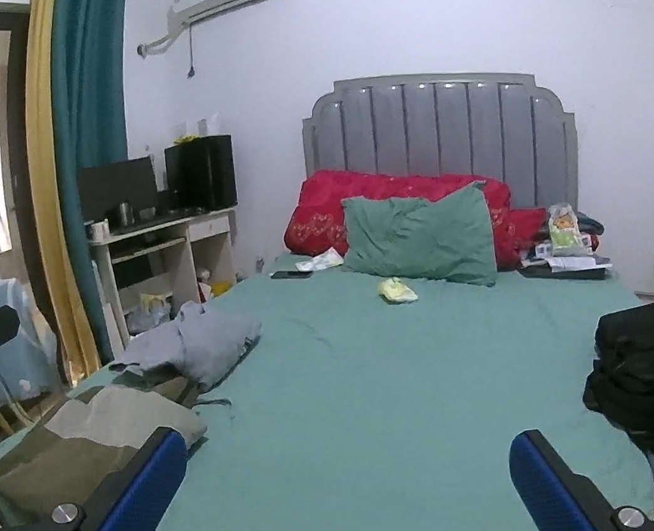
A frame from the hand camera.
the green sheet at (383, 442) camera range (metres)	0.50
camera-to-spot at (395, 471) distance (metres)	0.43
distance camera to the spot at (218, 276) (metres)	2.28
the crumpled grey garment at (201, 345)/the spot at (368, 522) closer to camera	spot at (368, 522)
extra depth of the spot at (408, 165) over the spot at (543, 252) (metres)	0.58
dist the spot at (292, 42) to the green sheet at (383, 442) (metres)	2.13
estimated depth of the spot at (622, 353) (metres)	0.51
